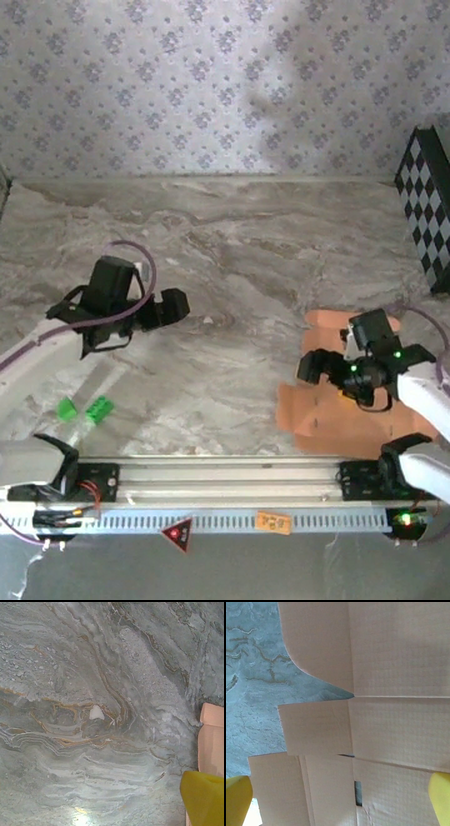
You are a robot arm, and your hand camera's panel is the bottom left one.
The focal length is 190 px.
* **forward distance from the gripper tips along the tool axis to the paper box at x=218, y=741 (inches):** 9.7
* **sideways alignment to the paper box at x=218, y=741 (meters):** right by 0.263
